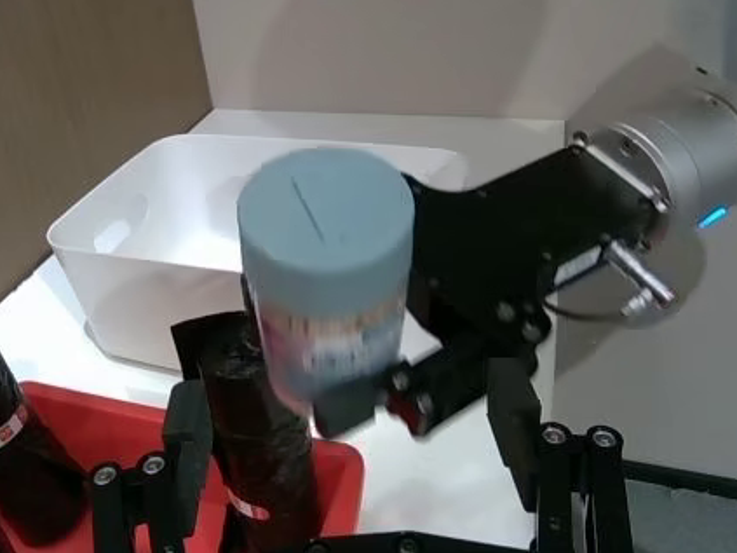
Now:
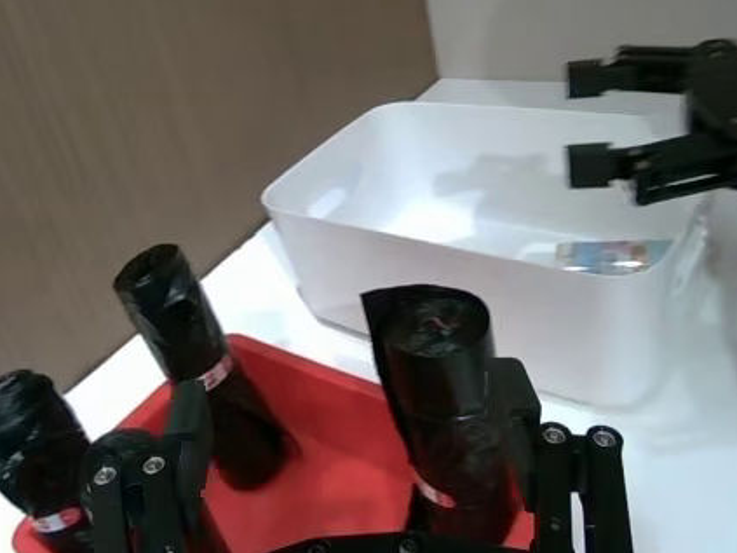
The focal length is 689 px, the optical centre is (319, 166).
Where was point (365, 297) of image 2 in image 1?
[174, 329]
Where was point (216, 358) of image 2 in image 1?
[11, 409]
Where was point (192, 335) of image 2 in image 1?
out of view
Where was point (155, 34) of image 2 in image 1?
out of view
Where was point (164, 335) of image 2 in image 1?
out of view
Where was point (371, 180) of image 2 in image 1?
[156, 212]
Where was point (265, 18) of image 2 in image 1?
[37, 47]
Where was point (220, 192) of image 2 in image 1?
out of view
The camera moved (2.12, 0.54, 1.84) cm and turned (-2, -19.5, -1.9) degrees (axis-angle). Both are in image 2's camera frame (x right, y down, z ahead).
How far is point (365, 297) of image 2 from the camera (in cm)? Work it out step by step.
Same point in image 1: (174, 329)
Lens distortion: small
Corrected for the turn = (174, 329) rotated by (2, 19.5, 1.9) degrees = (406, 301)
Disparity in x = 406 - 365 = 41 px
Pixels from centre = 406 - 319 = 87 px
Depth = (focal length × move right - pixels from centre × move ahead) / disparity = (689 × 2.12 - 87 × 1.84) / 41 = (1460.68 - 160.08) / 41 = 1300.6 / 41 = 31.7 cm
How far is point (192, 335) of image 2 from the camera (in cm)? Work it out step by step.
Same point in image 1: out of view, so can't triangulate
Depth by eye ≈ 38.1 cm
